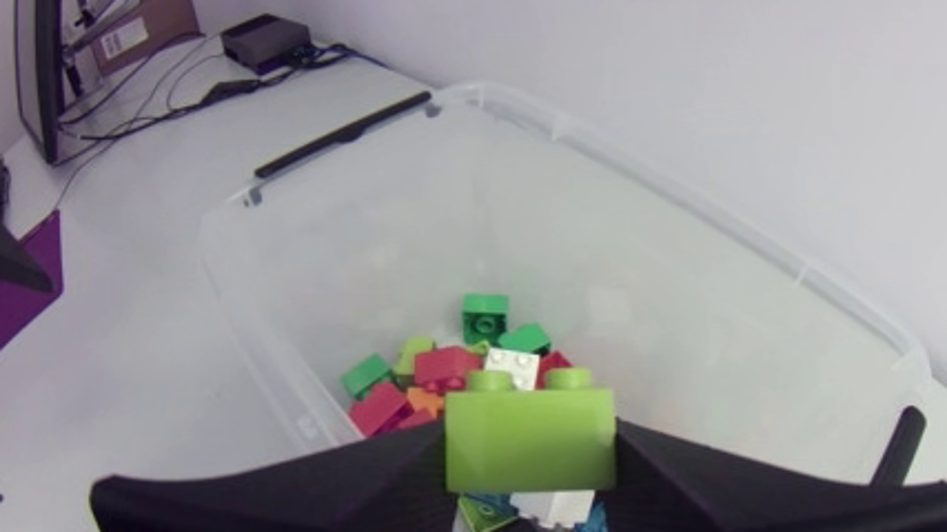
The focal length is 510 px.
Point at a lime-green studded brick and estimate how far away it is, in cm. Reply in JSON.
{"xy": [528, 440], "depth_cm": 8.6}
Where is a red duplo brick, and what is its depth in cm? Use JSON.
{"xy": [382, 408], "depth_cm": 26.0}
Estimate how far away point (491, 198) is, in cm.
31.6
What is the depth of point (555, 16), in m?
0.464
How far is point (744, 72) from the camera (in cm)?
36.6
